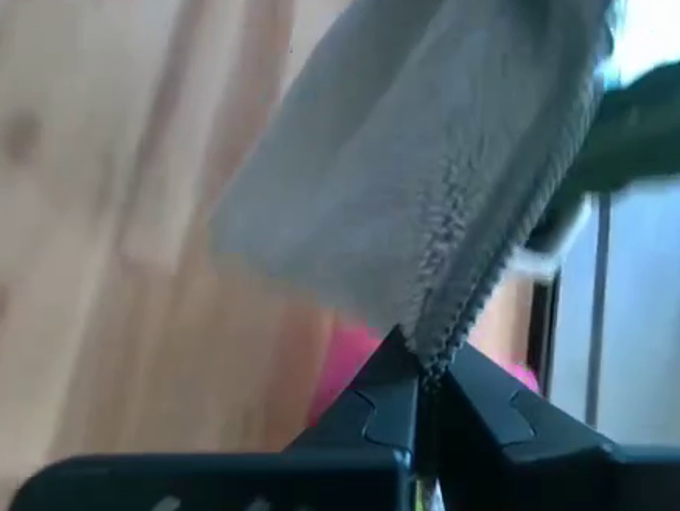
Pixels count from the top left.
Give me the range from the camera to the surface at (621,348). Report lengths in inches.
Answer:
Roughly 77.9 in.
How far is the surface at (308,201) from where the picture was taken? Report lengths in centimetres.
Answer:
Roughly 14.4 cm.
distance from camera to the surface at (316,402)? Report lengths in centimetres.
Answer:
Roughly 40.7 cm.
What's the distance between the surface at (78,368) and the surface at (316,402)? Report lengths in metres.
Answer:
Roughly 0.173 m.
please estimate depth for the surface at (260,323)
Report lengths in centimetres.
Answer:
Roughly 39.4 cm.
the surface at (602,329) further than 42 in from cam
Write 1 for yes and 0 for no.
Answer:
1
